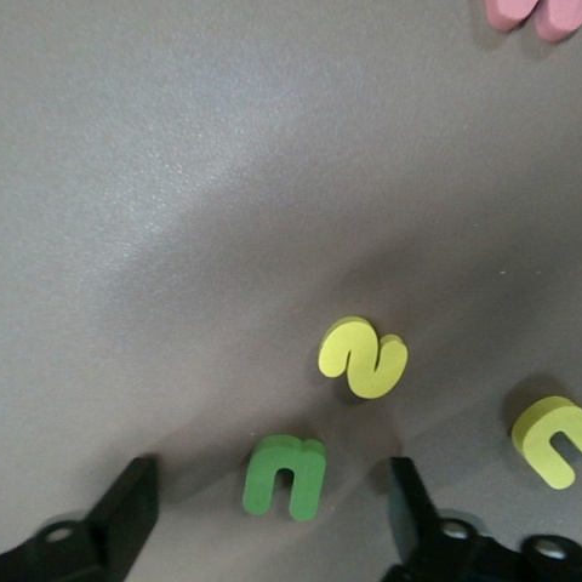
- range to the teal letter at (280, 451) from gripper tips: 1.1 in.
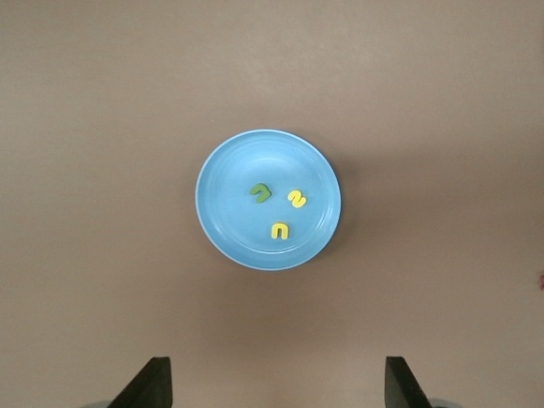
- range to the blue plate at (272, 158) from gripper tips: 14.4 in.
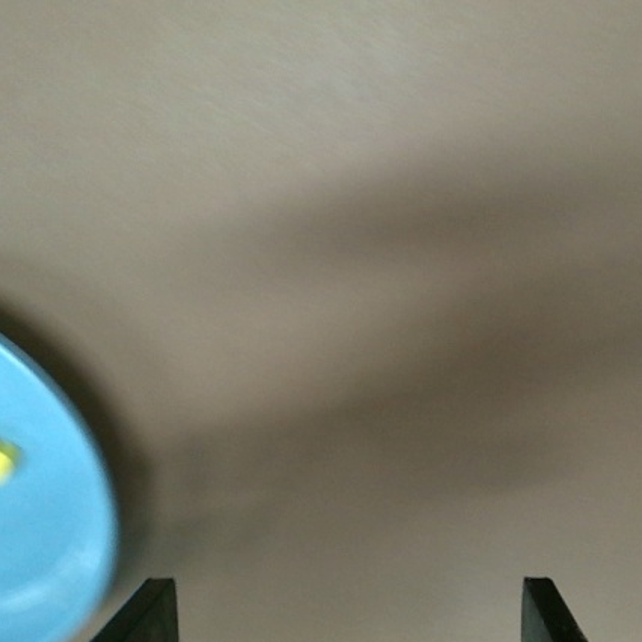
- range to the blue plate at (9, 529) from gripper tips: 7.6 in.
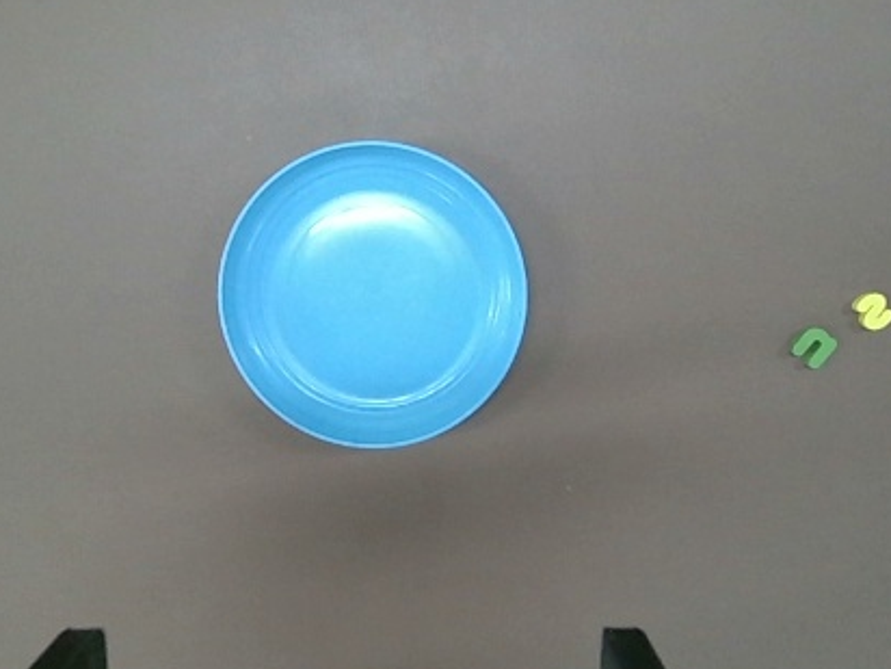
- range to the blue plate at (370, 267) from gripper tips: 15.7 in.
